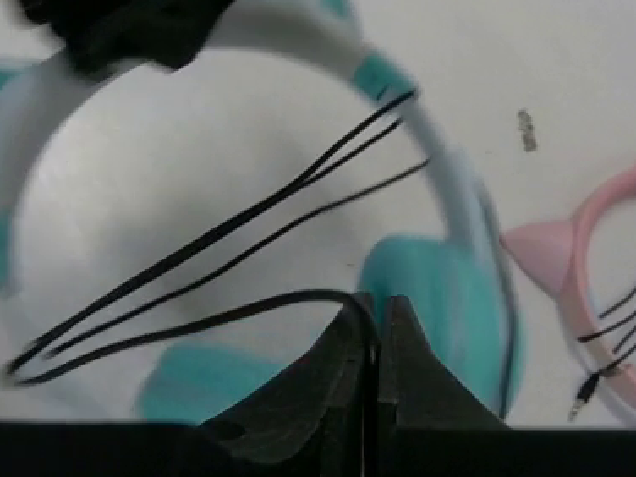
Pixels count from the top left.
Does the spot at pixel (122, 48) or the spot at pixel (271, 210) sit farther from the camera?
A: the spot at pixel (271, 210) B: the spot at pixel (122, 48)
A

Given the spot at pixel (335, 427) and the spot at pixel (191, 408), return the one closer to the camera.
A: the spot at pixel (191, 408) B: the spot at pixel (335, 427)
B

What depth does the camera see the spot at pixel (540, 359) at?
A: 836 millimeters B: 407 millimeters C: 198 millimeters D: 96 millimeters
B

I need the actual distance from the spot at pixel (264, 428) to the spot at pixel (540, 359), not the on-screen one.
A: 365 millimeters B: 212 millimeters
A

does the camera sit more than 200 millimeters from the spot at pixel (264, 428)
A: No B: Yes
A

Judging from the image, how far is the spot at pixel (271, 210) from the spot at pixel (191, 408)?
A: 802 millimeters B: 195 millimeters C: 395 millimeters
B

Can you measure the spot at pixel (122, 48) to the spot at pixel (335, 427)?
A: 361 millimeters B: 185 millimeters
B

